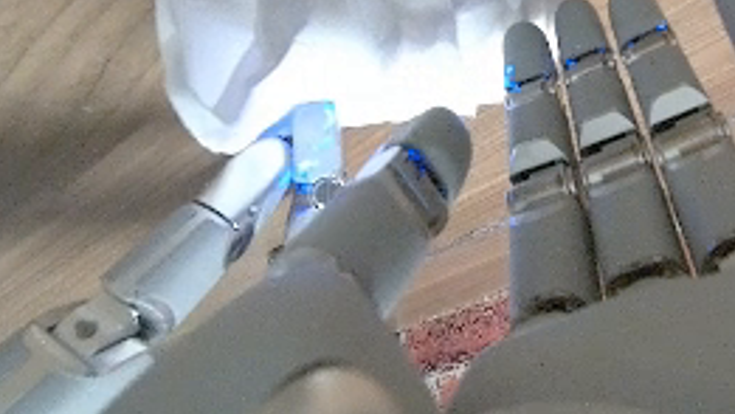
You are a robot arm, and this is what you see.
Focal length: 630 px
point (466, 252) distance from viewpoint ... 51.2 cm.
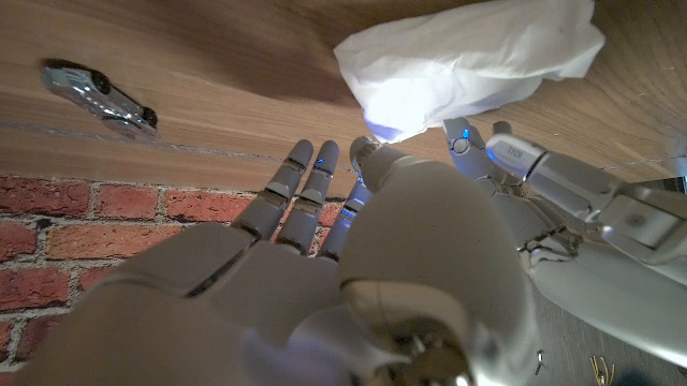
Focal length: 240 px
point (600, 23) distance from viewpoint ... 12.0 cm.
